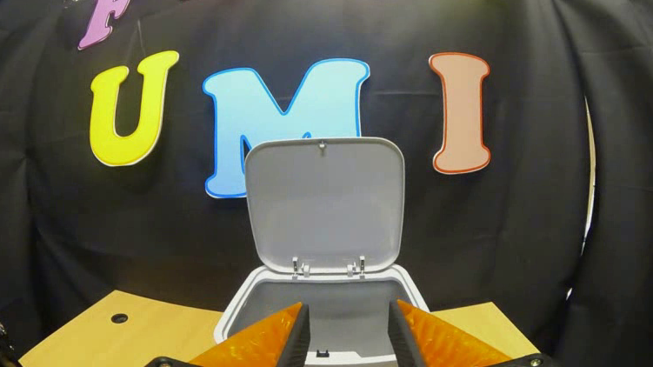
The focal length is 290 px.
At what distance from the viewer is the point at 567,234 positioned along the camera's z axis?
45.8 centimetres

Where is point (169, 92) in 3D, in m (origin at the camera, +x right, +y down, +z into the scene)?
(-0.358, -0.232, 0.529)

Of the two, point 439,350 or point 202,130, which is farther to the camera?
point 202,130

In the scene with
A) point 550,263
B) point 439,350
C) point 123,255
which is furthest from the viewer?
point 123,255

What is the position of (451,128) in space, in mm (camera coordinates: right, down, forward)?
(252, -128, 514)

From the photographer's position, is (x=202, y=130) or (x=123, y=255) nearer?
(x=202, y=130)

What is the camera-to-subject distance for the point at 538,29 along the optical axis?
44.1cm

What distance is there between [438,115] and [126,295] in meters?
1.028

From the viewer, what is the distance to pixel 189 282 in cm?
60.8

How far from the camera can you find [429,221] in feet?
1.835

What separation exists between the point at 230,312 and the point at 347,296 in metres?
0.169

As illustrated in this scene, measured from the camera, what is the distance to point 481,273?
57.6 centimetres

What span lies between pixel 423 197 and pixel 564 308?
547 mm

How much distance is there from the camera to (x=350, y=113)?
1.652 ft

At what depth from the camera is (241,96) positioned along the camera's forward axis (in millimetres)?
510

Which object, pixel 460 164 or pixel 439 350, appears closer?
pixel 439 350

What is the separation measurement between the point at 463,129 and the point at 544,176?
0.783 ft

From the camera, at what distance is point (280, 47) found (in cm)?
50.7

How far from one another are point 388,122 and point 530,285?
1.894 ft

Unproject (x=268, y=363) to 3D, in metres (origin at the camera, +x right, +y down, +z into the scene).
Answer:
(-0.023, 0.076, 0.082)

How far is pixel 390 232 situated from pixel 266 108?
0.352 metres

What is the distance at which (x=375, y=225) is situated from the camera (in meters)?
0.330

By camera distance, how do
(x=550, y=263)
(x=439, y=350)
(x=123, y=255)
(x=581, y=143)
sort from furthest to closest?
(x=123, y=255)
(x=550, y=263)
(x=581, y=143)
(x=439, y=350)
